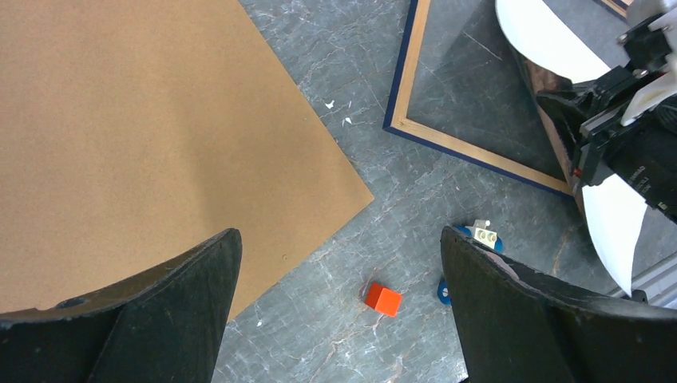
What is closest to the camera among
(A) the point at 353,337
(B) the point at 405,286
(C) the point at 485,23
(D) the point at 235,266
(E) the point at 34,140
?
(D) the point at 235,266

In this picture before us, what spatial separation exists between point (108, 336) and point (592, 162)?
28.3 centimetres

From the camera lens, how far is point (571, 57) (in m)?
0.492

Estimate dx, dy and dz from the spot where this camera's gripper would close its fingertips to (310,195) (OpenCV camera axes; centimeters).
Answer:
(-3.1, -1.6, 19.6)

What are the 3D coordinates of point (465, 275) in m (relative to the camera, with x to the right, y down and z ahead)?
(0.042, 0.028, 0.118)

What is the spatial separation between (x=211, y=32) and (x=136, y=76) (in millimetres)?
77

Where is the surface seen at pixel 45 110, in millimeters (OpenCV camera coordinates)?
(-234, -65, 268)

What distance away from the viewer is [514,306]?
8.5 centimetres

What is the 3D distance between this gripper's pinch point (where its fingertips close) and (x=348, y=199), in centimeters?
20.9

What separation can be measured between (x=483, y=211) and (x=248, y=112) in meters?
0.302

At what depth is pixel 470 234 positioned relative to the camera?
0.393 metres

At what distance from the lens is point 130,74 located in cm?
29.0

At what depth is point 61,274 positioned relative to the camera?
0.270 metres

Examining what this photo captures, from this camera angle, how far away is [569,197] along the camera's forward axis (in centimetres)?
48.1

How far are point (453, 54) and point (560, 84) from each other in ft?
0.509

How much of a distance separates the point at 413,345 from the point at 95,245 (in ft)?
1.081

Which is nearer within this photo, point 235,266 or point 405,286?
point 235,266

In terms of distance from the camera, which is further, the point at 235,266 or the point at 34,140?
the point at 34,140

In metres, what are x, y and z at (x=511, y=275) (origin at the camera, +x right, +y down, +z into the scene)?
(0.044, 0.022, 0.091)

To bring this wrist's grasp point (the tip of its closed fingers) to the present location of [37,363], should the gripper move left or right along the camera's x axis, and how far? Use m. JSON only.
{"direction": "left", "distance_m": 0.046}

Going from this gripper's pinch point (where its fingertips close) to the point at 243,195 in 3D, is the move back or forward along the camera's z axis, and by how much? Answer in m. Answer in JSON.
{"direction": "forward", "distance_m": 0.173}

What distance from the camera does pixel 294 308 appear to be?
1.113 feet

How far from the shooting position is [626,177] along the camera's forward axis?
22.9 centimetres

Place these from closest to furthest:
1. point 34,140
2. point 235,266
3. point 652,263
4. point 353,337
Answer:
point 235,266 < point 34,140 < point 353,337 < point 652,263

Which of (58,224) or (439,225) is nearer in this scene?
(58,224)

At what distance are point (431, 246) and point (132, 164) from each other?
1.030ft

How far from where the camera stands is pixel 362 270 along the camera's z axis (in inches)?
14.47
